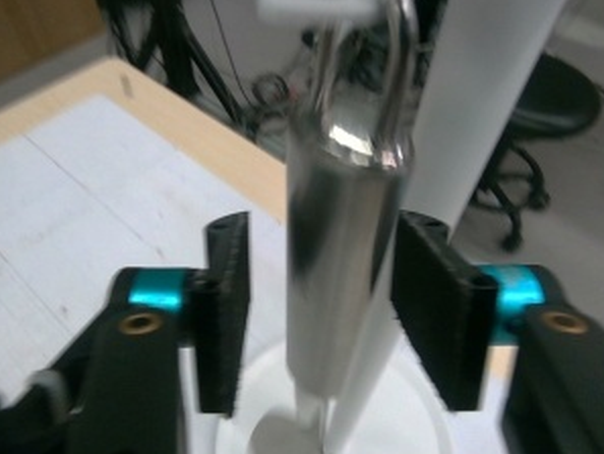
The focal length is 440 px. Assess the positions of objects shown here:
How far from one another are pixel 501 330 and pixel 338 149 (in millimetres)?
45

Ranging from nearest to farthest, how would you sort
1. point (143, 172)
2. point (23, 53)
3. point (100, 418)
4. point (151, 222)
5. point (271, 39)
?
point (100, 418) < point (151, 222) < point (143, 172) < point (23, 53) < point (271, 39)

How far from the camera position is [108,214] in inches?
21.38

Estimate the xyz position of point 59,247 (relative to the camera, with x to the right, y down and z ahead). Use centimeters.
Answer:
(-29.0, 2.4, 51.0)

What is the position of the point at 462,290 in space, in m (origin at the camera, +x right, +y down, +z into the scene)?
(0.027, 0.011, 0.077)

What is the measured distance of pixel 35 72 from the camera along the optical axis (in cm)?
179.7

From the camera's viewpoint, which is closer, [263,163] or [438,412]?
[438,412]

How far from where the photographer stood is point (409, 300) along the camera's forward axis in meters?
0.10

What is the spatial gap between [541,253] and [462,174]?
1420 mm

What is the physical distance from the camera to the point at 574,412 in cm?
5.4

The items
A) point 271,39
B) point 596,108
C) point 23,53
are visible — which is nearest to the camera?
point 596,108

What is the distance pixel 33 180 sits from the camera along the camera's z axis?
1.882 ft

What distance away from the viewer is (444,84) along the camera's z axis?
9.3 cm

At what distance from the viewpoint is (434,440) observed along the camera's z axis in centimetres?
39.2

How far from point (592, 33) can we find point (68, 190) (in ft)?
6.43

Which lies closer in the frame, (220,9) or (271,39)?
(271,39)

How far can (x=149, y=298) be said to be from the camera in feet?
0.25

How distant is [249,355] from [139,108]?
0.45 m

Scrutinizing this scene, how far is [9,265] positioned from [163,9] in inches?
47.64

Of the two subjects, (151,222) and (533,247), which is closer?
(151,222)

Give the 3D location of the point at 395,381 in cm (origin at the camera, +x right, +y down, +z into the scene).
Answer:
(8.8, 14.7, 42.2)

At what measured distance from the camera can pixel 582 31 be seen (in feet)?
5.70

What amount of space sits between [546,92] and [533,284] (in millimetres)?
1180
